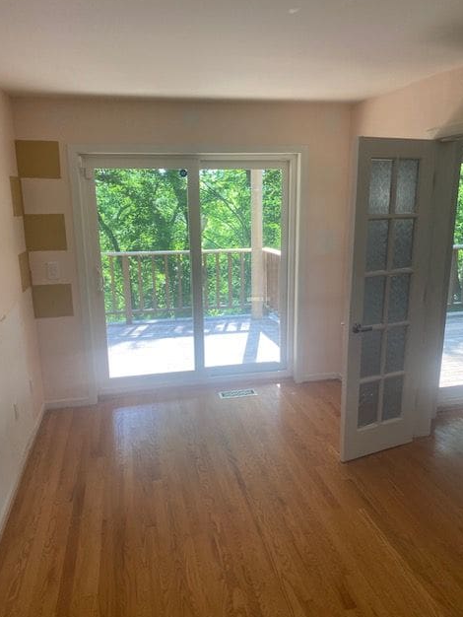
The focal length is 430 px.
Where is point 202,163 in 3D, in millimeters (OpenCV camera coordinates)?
(-239, -1194, 3494)

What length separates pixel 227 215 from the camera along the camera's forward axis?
12.0 ft

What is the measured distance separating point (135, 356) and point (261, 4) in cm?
293

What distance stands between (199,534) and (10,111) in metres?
2.94

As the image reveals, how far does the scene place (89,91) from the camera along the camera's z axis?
281 centimetres

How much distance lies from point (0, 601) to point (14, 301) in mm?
1648

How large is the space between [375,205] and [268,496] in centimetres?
174

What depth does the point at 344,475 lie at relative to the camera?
8.35 feet

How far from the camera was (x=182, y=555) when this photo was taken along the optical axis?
6.50ft

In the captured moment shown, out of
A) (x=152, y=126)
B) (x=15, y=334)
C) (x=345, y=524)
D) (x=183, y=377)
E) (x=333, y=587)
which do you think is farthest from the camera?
(x=183, y=377)

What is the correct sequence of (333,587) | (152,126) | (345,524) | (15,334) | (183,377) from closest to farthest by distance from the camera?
(333,587) < (345,524) < (15,334) < (152,126) < (183,377)

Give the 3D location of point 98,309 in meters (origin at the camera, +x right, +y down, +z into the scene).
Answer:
(-1.10, 0.01, 3.51)

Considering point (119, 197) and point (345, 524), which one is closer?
point (345, 524)

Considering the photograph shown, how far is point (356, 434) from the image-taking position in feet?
8.76

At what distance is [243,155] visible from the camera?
11.5ft

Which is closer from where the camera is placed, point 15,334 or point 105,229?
point 15,334

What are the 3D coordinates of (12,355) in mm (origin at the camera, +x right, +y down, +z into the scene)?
(-1325, 283, 2567)

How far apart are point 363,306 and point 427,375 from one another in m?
0.86

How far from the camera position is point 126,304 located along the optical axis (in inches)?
144

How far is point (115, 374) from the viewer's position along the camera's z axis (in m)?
3.75

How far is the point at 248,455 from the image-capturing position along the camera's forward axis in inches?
109

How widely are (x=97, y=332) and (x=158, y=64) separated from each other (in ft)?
6.93

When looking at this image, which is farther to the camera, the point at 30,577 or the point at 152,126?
the point at 152,126
